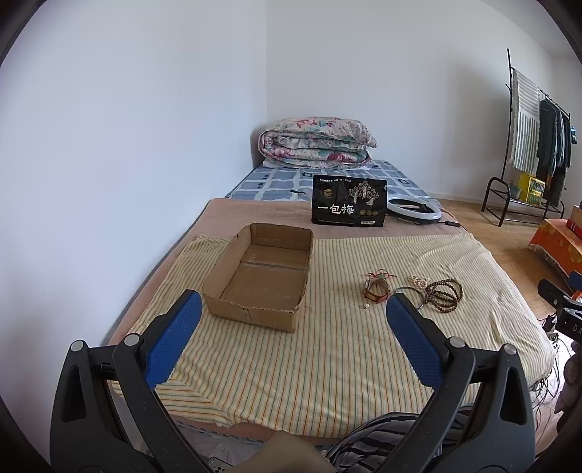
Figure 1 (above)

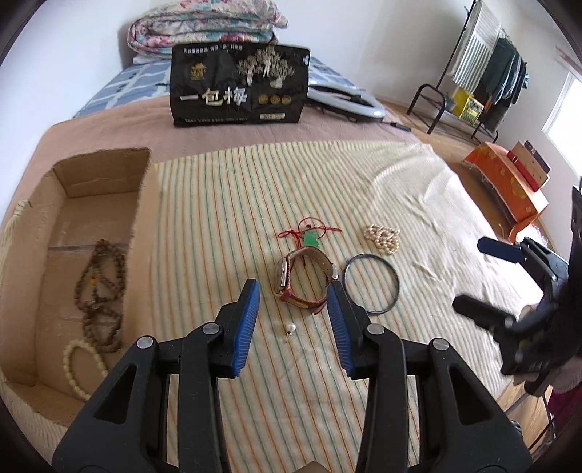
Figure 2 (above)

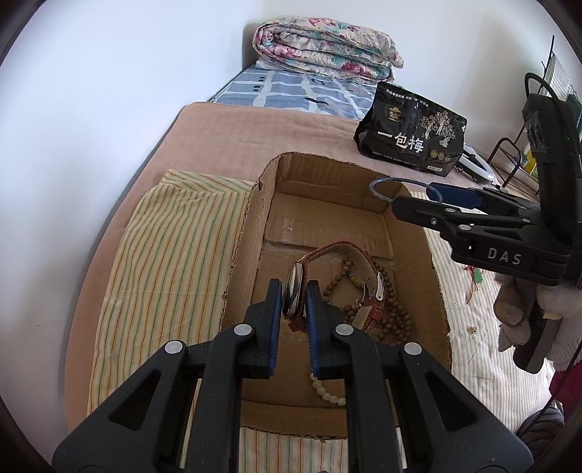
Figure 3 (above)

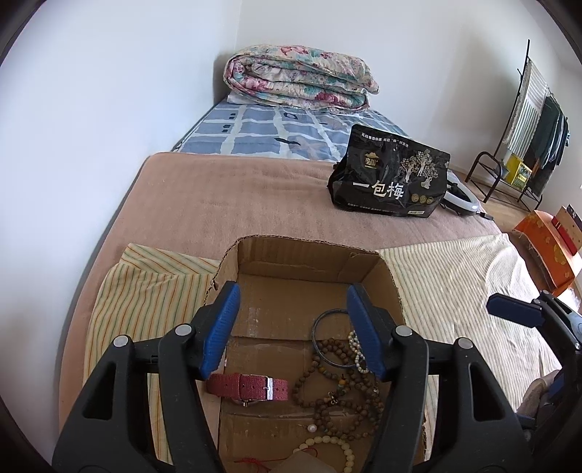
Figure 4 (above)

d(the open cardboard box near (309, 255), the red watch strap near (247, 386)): 0.151 metres
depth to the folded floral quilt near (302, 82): 0.883 metres
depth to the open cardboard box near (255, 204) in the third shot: 0.210 metres
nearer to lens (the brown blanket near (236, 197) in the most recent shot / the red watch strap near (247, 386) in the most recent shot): the red watch strap
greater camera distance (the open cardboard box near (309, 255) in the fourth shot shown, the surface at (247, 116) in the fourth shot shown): the surface at (247, 116) in the fourth shot shown
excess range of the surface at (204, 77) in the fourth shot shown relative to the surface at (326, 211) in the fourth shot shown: 0.284 metres
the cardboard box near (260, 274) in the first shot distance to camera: 0.485 metres
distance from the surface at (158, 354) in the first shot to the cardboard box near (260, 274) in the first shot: 0.424 metres
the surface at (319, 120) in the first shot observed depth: 1.278 metres
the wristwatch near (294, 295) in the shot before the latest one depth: 0.113 metres
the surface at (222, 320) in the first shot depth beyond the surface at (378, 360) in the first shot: 0.076 metres
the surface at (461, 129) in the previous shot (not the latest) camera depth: 0.348 metres
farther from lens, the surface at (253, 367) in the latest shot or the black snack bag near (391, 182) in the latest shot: the black snack bag near (391, 182) in the latest shot
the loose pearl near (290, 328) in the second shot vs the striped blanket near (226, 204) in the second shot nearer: the loose pearl
